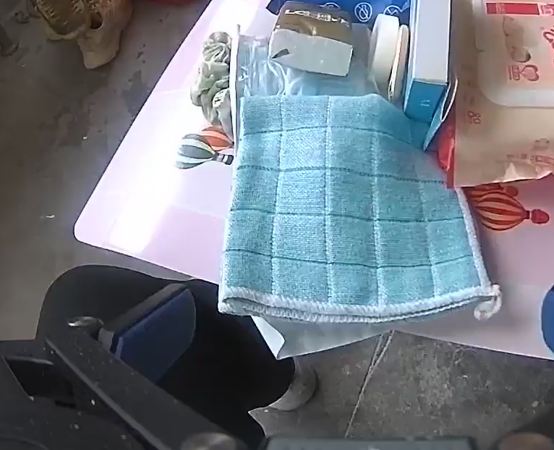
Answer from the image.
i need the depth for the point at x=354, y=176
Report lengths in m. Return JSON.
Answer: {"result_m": 0.319}
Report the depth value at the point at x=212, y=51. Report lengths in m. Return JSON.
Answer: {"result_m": 0.397}
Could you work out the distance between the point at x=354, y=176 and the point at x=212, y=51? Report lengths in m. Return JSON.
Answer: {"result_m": 0.161}
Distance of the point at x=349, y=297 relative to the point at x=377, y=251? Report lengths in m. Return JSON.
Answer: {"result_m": 0.033}
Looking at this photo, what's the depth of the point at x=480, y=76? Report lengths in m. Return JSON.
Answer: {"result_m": 0.317}
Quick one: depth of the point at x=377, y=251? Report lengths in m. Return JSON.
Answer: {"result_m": 0.307}
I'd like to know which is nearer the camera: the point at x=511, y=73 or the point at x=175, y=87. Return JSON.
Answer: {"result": "point at x=511, y=73"}
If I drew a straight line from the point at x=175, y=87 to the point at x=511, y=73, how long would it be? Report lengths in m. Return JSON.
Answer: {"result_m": 0.274}
